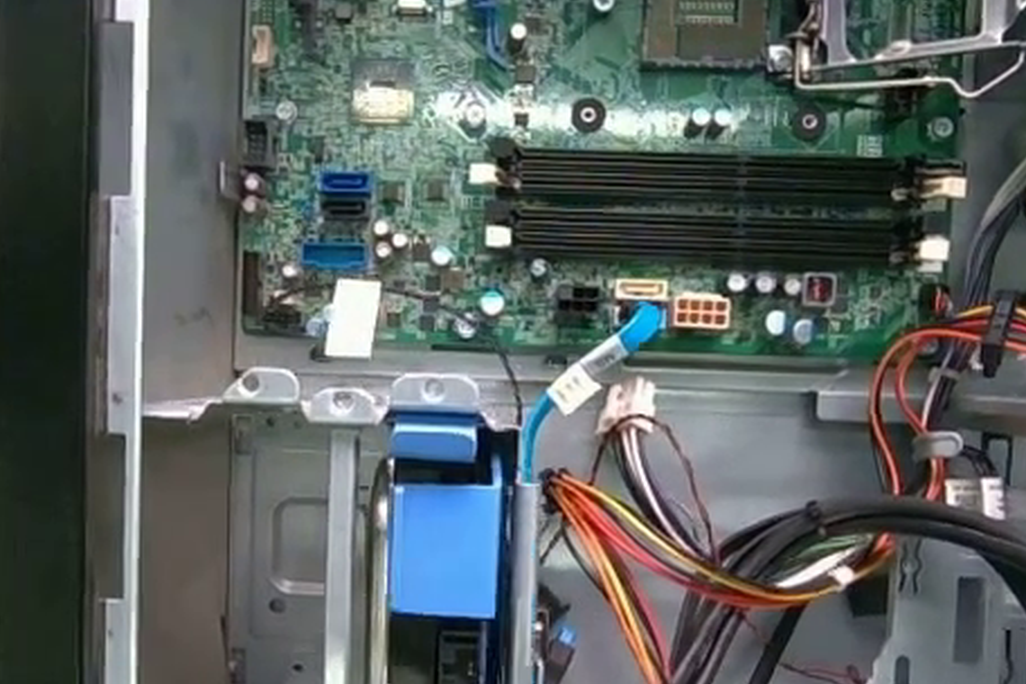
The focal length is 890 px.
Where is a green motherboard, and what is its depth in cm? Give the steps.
Location: (536, 93)
Edge pixels: (245, 105), (960, 118)
Size in the image = √((960 - 245)² + (118 - 105)²) = 715 px
True size ≈ 24.7 cm
Depth = focal length · true size / size in the image = 890 · 24.7 / 715 = 30.7 cm
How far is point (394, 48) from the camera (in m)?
0.311
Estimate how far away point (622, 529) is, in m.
0.260
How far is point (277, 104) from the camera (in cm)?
31.3
